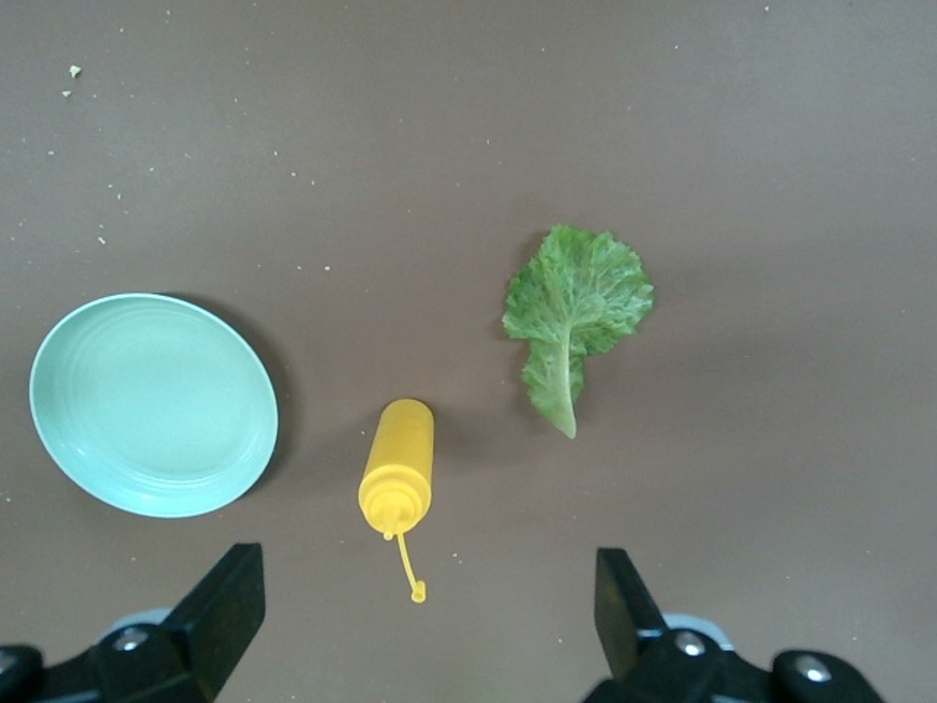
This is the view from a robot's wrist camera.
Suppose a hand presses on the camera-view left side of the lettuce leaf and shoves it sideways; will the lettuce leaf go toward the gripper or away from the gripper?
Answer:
away from the gripper
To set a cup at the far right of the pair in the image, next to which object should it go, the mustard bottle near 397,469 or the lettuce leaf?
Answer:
the lettuce leaf
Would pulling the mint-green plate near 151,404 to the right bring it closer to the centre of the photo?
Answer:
yes
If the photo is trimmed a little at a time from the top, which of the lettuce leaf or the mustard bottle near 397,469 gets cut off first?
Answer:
the lettuce leaf
